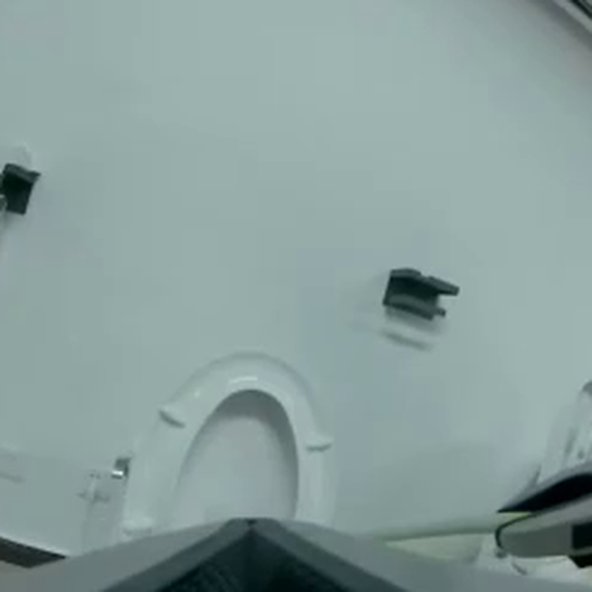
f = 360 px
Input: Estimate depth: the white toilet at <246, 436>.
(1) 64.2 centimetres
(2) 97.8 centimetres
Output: (1)
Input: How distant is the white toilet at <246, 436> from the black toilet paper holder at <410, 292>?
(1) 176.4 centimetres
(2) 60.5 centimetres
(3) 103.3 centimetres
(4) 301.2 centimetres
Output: (2)
